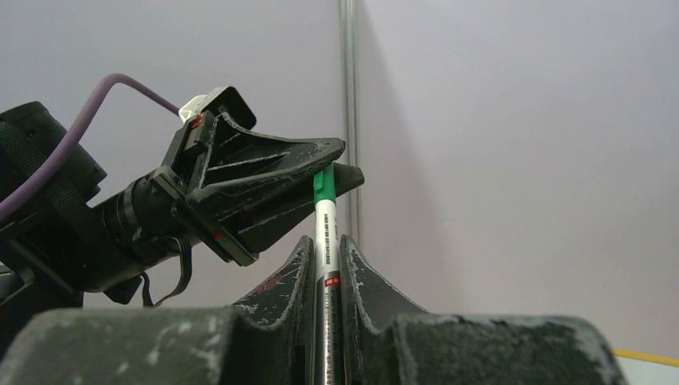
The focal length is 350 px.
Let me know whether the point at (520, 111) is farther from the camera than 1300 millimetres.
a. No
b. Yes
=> a
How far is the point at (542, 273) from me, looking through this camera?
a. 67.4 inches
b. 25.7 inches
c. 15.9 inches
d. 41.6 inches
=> b
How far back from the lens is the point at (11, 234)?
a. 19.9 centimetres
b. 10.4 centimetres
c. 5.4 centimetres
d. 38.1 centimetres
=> a
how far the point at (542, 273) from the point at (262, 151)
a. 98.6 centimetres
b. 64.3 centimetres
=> b
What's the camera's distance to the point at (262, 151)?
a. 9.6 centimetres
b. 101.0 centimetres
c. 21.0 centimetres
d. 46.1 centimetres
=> c
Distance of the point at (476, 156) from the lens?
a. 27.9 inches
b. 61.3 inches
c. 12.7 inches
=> a
